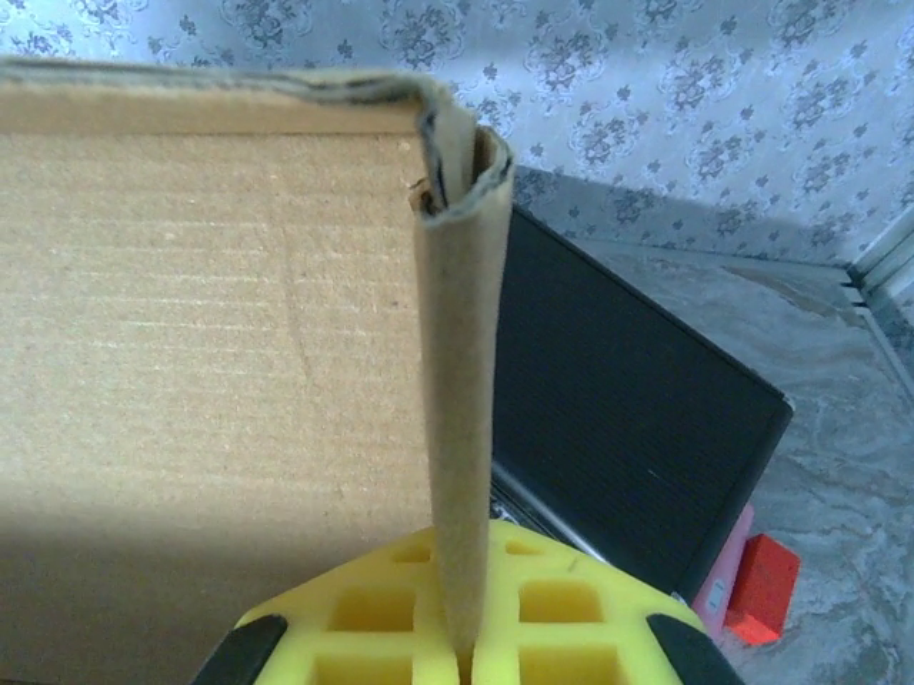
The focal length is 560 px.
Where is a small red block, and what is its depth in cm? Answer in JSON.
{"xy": [769, 567], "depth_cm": 35.9}
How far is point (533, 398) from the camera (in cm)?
36.2
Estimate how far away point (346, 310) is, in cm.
7.6
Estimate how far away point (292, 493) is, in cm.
9.2
